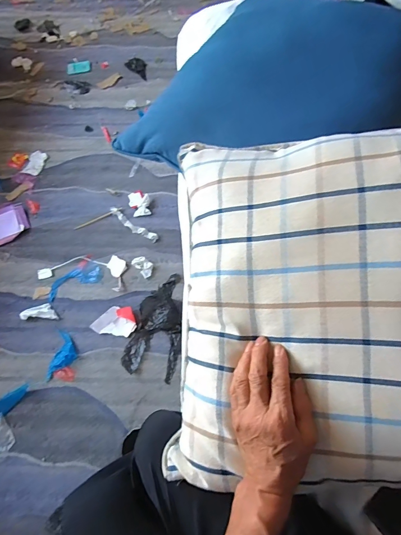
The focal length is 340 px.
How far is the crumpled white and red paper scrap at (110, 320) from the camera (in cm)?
107.0
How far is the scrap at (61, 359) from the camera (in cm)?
103.8
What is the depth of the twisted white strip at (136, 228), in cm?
122.6
